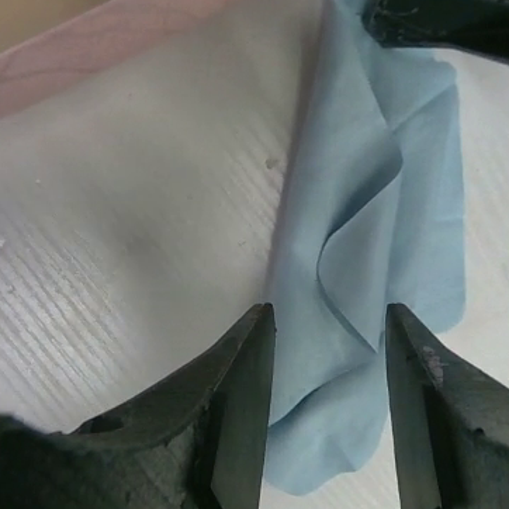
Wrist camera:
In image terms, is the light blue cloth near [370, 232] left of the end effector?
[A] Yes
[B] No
[B] No
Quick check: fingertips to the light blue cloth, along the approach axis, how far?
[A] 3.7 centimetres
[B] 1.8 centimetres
[A] 3.7 centimetres
